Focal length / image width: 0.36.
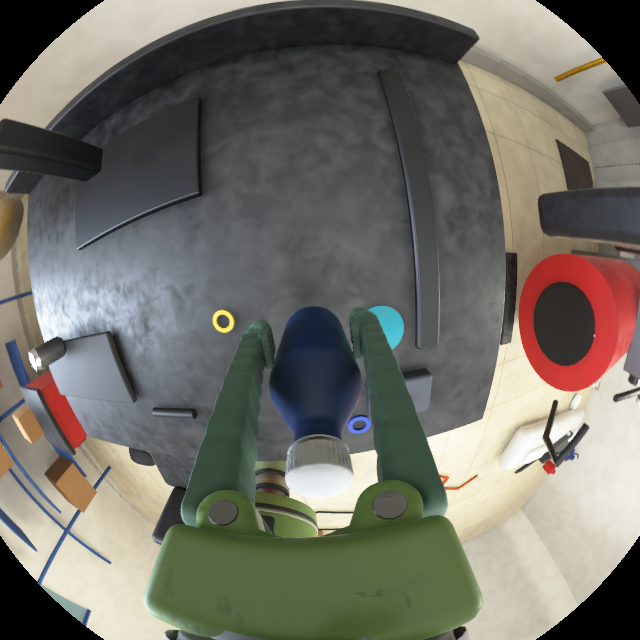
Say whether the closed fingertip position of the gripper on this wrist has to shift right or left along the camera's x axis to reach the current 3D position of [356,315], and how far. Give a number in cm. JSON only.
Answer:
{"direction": "right", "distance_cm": 4.3}

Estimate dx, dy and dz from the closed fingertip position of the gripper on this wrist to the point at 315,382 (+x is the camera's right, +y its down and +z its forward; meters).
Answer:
(0.006, 0.026, -0.089)

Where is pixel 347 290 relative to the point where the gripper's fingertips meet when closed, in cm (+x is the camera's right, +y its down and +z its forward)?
(5.4, -6.3, 14.5)

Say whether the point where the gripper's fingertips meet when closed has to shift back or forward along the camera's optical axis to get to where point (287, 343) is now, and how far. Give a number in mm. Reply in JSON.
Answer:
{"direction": "back", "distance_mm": 41}

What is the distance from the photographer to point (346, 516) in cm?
194.4

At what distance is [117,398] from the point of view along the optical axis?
0.398 meters

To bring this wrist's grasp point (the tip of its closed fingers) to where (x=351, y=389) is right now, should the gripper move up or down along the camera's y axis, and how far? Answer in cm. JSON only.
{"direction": "down", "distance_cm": 3.4}

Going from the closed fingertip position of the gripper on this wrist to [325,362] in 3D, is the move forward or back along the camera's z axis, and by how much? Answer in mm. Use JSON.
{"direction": "back", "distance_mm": 76}

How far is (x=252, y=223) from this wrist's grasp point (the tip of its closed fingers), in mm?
224

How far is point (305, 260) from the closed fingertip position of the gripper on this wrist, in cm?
16.9

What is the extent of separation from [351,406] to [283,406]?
1.80 inches

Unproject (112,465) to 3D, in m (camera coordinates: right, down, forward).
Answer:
(-2.736, 1.918, 1.744)

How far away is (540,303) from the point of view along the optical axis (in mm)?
875

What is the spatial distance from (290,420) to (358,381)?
0.060 metres

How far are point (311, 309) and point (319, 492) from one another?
8.01 inches

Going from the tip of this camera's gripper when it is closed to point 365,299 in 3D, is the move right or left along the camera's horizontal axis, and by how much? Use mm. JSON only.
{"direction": "right", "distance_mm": 85}

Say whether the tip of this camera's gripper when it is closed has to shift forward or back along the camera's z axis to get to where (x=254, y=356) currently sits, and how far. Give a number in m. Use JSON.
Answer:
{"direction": "back", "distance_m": 0.068}

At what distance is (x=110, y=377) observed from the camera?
381 millimetres

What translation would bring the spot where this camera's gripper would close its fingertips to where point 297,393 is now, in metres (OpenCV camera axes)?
(-0.006, 0.032, -0.092)

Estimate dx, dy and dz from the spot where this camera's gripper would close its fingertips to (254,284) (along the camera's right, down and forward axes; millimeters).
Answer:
(-99, -72, 136)
